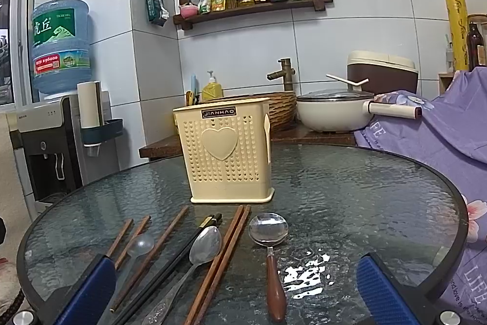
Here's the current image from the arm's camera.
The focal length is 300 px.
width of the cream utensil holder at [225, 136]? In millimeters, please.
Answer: The cream utensil holder at [225, 136]: about 138 mm.
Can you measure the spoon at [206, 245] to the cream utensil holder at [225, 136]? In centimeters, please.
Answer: Estimated: 18.5 cm.
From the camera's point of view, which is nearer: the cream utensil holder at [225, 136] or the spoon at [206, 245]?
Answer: That would be the spoon.
